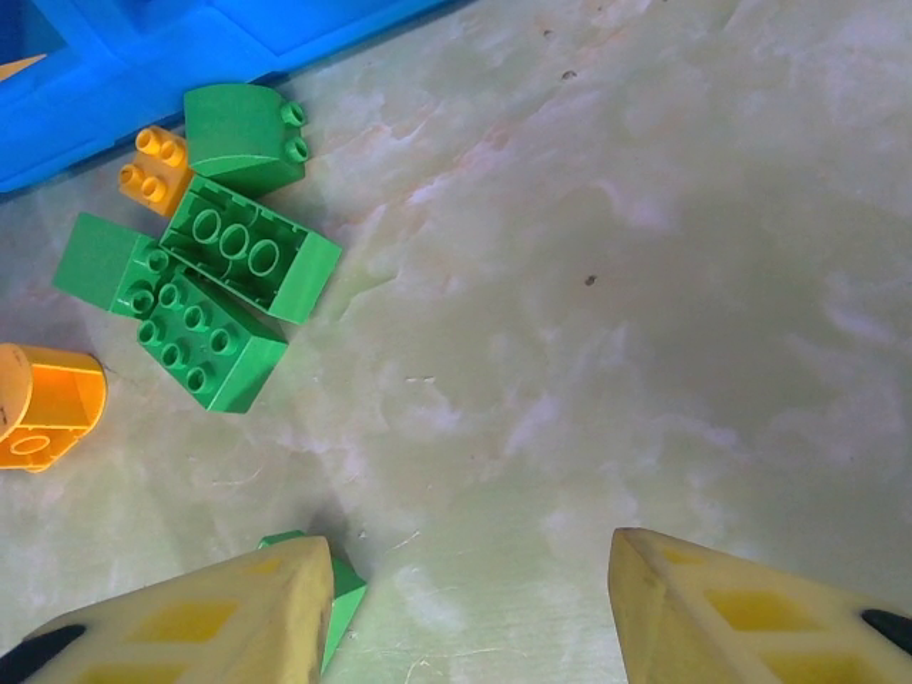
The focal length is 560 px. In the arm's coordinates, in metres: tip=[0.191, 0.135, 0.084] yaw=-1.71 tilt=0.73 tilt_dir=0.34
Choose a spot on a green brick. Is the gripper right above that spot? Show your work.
Green brick: at (207, 341)
Going straight down, the gripper lands at: (569, 513)
Offset right in the image ≈ -0.120 m
Offset up in the image ≈ 0.059 m
Image right, in the arm's axes = (cos(yaw), sin(yaw)) = (cos(-1.71), sin(-1.71)) = (-0.139, -0.990)
Image up, in the arm's axes = (-sin(yaw), cos(yaw)) = (0.990, -0.139)
Move = offset right · image right + offset up · image up = -0.120 · (-0.139, -0.990) + 0.059 · (0.990, -0.139) = (0.075, 0.111) m
Goal = tip + move = (0.191, 0.135) + (0.075, 0.111) = (0.266, 0.246) m
Length of the move = √(0.075² + 0.111²) = 0.134 m
Lined up (within 0.02 m)? 0.134 ≥ 0.02, so no
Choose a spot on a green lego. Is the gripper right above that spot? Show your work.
Green lego: at (245, 141)
Going straight down, the gripper lands at: (569, 513)
Offset right in the image ≈ -0.103 m
Offset up in the image ≈ 0.131 m
Image right, in the arm's axes = (cos(yaw), sin(yaw)) = (cos(-1.71), sin(-1.71)) = (-0.139, -0.990)
Image up, in the arm's axes = (-sin(yaw), cos(yaw)) = (0.990, -0.139)
Move = offset right · image right + offset up · image up = -0.103 · (-0.139, -0.990) + 0.131 · (0.990, -0.139) = (0.144, 0.084) m
Goal = tip + move = (0.191, 0.135) + (0.144, 0.084) = (0.335, 0.219) m
Length of the move = √(0.144² + 0.084²) = 0.167 m
Lined up (within 0.02 m)? 0.167 ≥ 0.02, so no
